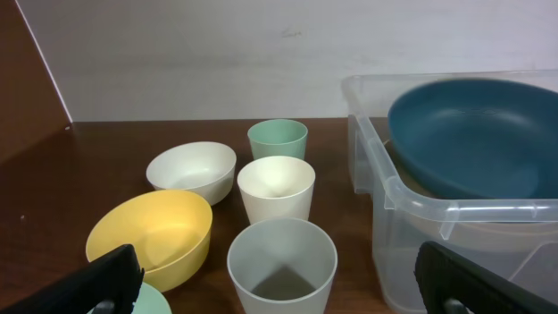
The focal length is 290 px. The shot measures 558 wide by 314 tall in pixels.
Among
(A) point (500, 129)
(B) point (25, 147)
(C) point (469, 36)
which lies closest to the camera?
(A) point (500, 129)

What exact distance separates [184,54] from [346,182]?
16.34 inches

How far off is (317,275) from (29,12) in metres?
0.74

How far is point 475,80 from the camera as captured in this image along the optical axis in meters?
0.35

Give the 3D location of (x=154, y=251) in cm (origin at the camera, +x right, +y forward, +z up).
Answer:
(-13.8, 32.0, -10.5)

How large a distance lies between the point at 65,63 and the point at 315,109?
54.6 cm

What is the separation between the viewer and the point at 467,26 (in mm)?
518

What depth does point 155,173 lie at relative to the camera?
400 millimetres

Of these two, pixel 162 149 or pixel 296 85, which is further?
pixel 296 85

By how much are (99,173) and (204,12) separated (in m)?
0.35

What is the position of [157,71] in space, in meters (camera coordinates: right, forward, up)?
(-0.256, 0.610, 0.180)

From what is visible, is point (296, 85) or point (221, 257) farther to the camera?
point (296, 85)

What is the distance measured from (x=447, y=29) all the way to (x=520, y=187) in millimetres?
338

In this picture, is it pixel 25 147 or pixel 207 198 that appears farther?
pixel 25 147

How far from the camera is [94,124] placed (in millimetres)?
666

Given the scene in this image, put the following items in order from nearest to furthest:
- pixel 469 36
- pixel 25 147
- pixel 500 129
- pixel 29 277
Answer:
pixel 29 277, pixel 500 129, pixel 469 36, pixel 25 147

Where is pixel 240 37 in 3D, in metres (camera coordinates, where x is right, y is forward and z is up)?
(-0.075, 0.563, 0.233)

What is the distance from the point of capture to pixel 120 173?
477mm

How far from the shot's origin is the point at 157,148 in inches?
21.42

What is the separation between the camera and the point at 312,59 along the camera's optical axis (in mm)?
571

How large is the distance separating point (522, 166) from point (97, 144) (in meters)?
0.69

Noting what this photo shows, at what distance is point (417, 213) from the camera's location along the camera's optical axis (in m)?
0.18

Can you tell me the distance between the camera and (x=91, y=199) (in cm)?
42.1
